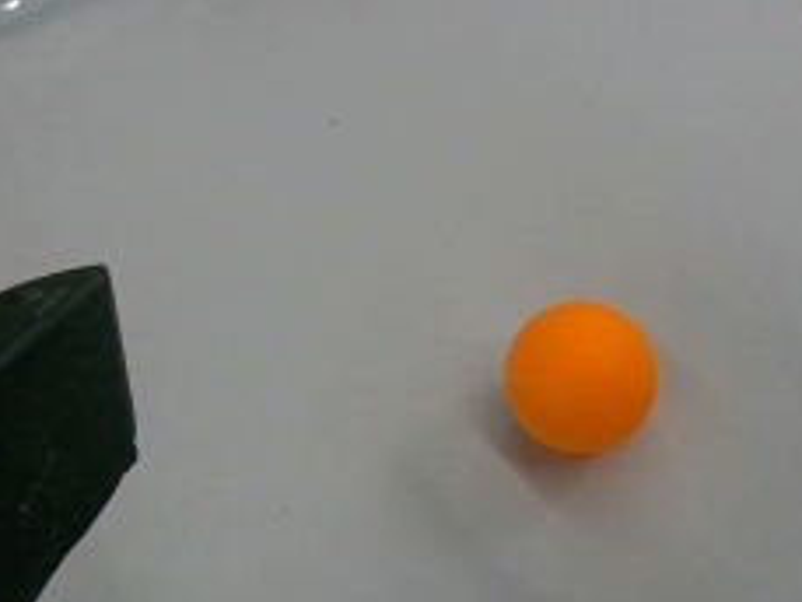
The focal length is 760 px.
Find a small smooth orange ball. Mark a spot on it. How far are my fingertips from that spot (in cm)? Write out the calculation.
Where the fingertips would meet: pixel (506, 362), depth ≈ 11.2 cm
Small smooth orange ball: pixel (579, 362), depth ≈ 18.6 cm
Ahead = object depth − fingertip depth = 18.6 − 11.2 = 7.4 cm
Right of the fingertips ≈ 2.4 cm
Down from the fingertips ≈ 0.5 cm
Total distance = √(ahead² + right² + down²) = √(7.4² + 2.4² + 0.5²) = 7.8 cm
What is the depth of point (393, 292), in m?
0.243
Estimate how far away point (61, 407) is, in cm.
7.5
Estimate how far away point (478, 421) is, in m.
0.216
